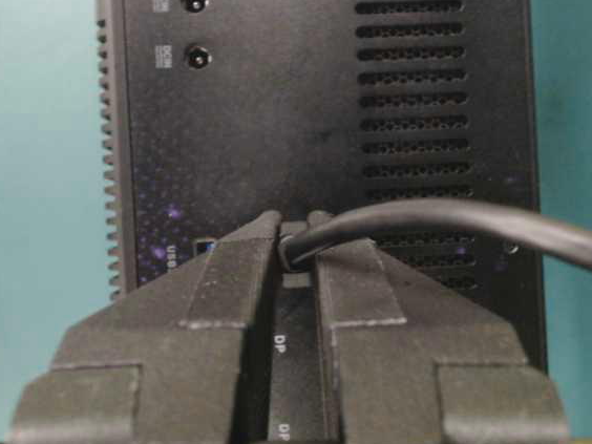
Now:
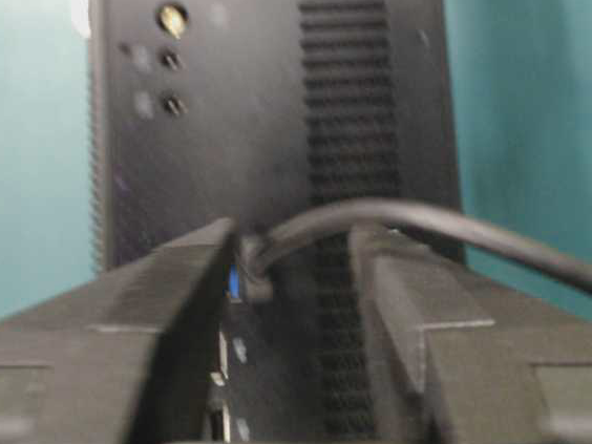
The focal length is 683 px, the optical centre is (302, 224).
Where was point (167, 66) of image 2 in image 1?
[191, 11]
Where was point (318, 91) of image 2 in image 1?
[373, 40]
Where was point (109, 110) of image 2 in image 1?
[124, 65]
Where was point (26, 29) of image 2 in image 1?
out of view
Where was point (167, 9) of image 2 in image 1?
out of view
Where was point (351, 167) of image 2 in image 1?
[410, 133]
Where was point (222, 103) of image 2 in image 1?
[257, 55]
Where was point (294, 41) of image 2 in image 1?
out of view
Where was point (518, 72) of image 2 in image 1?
out of view
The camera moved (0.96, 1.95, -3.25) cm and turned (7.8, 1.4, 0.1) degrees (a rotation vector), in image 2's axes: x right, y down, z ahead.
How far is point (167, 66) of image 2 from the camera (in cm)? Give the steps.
In image 1: (191, 11)
Lens distortion: small
Corrected for the turn = (191, 11) rotated by (-7.8, -1.4, -0.1) degrees = (177, 109)
Disparity in y = 109 - 66 = 43 px
Pixels from centre = 109 - 224 = -115 px
Depth = (focal length × move down - pixels from centre × move ahead) / disparity = (683 × 1.95 - (-115) × (-3.25)) / 43 = (1331.85 - 373.75) / 43 = 958.1 / 43 = 22.3 cm
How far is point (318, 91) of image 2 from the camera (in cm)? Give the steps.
In image 1: (373, 40)
Lens distortion: small
Corrected for the turn = (373, 40) rotated by (-7.8, -1.4, -0.1) degrees = (354, 137)
Disparity in y = 137 - 91 = 46 px
Pixels from centre = 137 - 224 = -87 px
Depth = (focal length × move down - pixels from centre × move ahead) / disparity = (683 × 1.95 - (-87) × (-3.25)) / 46 = (1331.85 - 282.75) / 46 = 1049.1 / 46 = 22.8 cm
